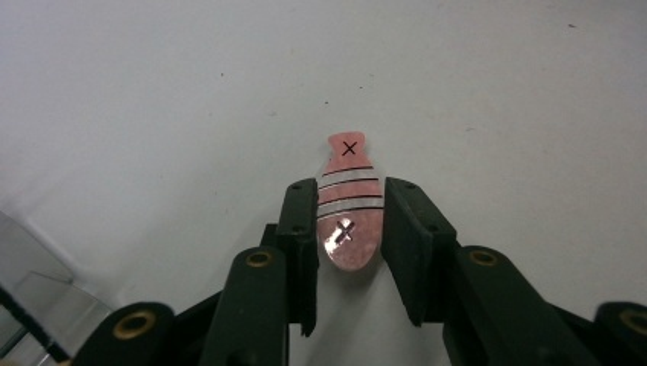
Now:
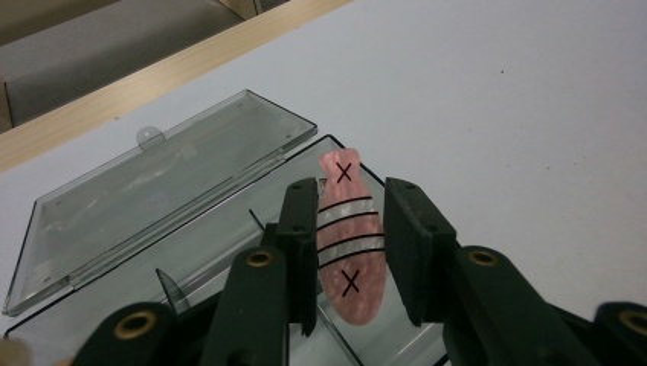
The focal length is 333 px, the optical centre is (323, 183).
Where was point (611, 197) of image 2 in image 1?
[406, 124]
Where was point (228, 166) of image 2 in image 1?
out of view
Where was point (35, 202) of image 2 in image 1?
out of view
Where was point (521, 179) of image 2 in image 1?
[290, 130]
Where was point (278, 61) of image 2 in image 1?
out of view
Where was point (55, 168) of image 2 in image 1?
out of view
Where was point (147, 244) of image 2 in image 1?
out of view
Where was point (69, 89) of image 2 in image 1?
out of view
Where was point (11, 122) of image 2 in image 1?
out of view
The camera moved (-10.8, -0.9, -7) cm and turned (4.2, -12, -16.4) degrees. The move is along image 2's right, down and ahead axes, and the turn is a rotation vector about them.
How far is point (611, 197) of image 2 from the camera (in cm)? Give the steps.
Match in image 1: (406, 124)
Lens distortion: small
Corrected for the turn = (406, 124) rotated by (-4.2, 12, 16.4) degrees = (495, 183)
Disparity in x = 495 - 611 = -116 px
Pixels from centre = 495 - 323 = 172 px
Depth = (focal length * move right - pixels from centre * move ahead) / disparity = (333 * (-10.8) - 172 * (-7)) / (-116) = (-3596.4 - (-1204)) / (-116) = -2392.4 / (-116) = 20.6 cm
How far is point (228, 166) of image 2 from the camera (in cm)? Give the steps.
Match in image 1: out of view, so can't triangulate
Depth by eye: about 23.7 cm
